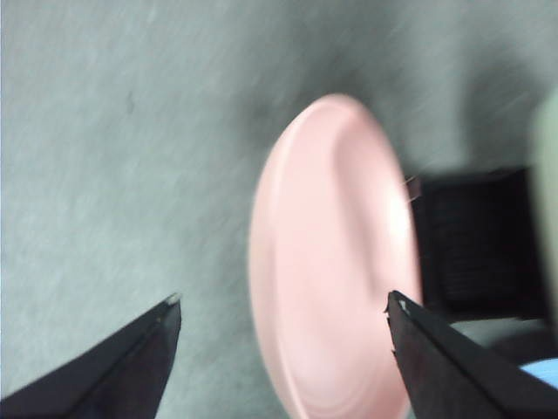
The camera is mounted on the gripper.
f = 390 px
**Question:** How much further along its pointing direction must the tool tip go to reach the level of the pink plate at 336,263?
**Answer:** around 12.9 cm

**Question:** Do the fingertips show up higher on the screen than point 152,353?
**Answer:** yes

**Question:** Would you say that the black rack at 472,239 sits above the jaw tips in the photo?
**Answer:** yes

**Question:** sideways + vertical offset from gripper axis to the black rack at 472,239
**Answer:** right by 14.8 cm, down by 6.3 cm

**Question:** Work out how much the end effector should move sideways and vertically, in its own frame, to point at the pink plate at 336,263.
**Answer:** right by 3.3 cm, down by 5.4 cm

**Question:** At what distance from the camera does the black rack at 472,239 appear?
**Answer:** around 31.8 cm

